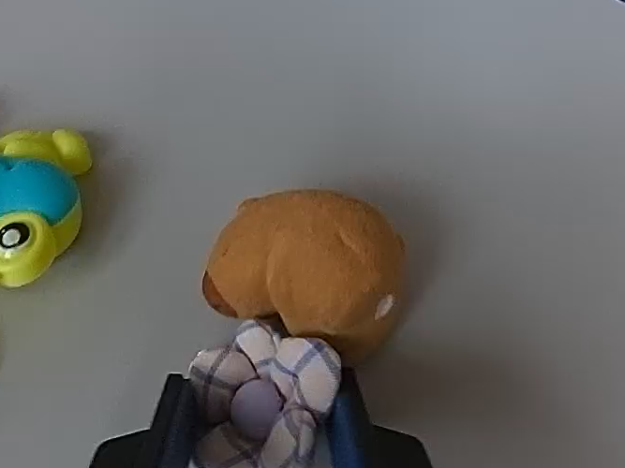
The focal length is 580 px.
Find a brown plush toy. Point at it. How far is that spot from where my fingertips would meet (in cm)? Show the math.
Where the fingertips would meet: pixel (264, 407), depth ≈ 12.9 cm
Brown plush toy: pixel (313, 257), depth ≈ 11.9 cm
Forward = object depth - fingertip depth = 11.9 - 12.9 = -1.0 cm
Right of the fingertips ≈ 1.0 cm
Down from the fingertips ≈ -3.5 cm
Total distance = √(forward² + right² + down²) = √((-1.0)² + 1.0² + (-3.5)²) = 3.8 cm
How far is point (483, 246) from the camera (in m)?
0.150
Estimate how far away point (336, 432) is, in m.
0.107
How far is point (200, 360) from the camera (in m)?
0.125
